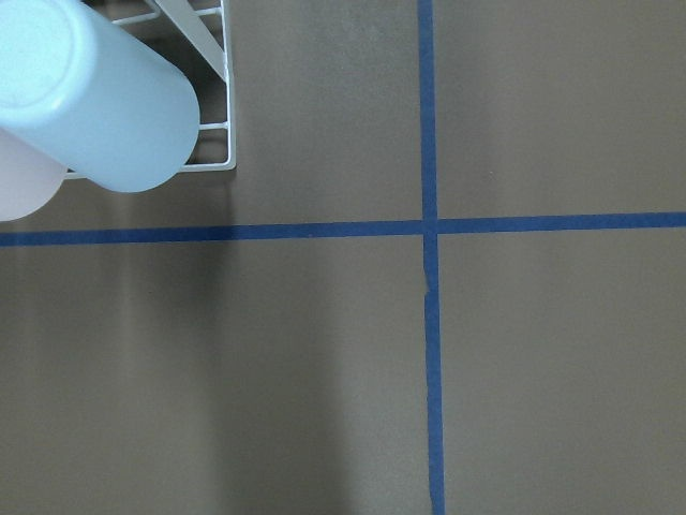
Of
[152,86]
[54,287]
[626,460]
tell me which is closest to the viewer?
[152,86]

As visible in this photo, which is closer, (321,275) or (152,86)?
(152,86)

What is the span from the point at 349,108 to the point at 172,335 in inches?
7.82

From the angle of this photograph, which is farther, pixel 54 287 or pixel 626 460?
pixel 54 287

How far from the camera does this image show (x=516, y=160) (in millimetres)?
332

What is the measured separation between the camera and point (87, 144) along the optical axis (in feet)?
0.668

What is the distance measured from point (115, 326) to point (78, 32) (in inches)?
8.63

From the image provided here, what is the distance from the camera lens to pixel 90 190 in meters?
0.348

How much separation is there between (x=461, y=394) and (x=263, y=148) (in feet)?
0.703

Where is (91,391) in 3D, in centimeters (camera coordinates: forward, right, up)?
(34.7, -17.7, -9.5)

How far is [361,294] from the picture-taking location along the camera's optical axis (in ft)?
1.106

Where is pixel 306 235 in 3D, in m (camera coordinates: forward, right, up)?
(0.340, -0.026, 0.014)

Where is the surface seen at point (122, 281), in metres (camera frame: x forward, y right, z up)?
(0.346, -0.155, -0.018)

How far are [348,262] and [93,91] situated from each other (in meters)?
0.191

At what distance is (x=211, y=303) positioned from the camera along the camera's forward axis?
0.343 m

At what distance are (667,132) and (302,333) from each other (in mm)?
277

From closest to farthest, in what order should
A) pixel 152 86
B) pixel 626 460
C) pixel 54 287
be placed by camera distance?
pixel 152 86
pixel 626 460
pixel 54 287

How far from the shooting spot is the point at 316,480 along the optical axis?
338 millimetres

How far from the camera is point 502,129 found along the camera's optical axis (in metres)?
0.333

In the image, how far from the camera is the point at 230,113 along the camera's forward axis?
1.097 ft

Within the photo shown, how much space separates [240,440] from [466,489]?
0.157 m

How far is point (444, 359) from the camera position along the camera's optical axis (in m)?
0.334

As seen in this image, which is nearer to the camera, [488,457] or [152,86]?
[152,86]
